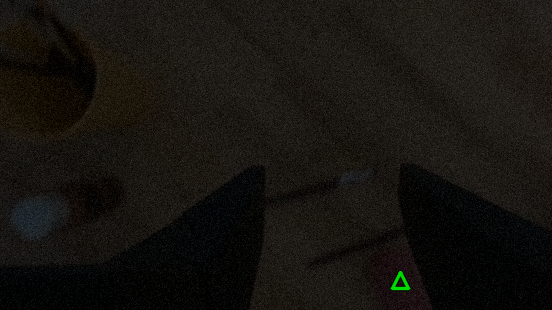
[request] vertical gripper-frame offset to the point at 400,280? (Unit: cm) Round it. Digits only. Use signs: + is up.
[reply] -19
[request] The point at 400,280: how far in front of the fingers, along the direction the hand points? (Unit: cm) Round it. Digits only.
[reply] 17
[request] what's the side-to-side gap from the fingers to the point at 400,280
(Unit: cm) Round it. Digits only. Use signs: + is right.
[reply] +7
